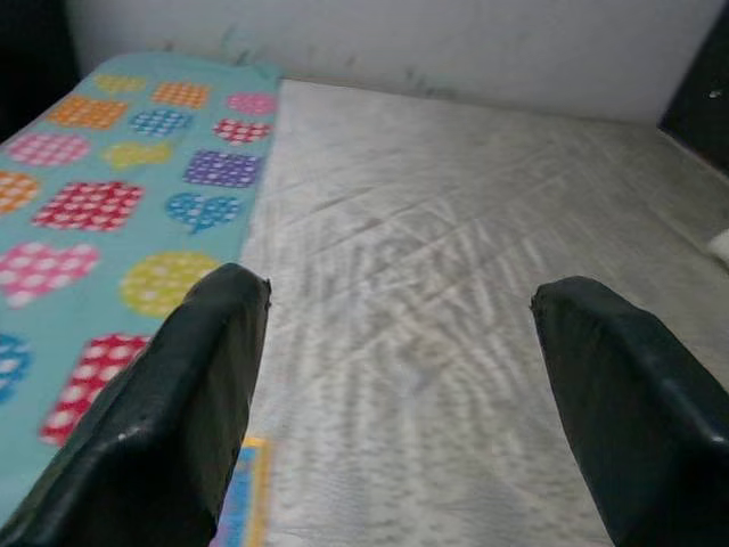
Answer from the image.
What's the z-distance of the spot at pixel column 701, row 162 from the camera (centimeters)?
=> Looks like 125.7 cm.
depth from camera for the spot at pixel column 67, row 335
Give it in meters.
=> Looks like 0.521 m.
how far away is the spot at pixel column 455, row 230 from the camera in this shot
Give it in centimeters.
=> Estimated at 81.2 cm.
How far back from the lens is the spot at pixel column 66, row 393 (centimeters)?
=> I'd say 46.6 cm.
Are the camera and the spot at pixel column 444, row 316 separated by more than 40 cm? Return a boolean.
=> true
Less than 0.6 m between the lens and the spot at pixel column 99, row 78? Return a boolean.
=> false
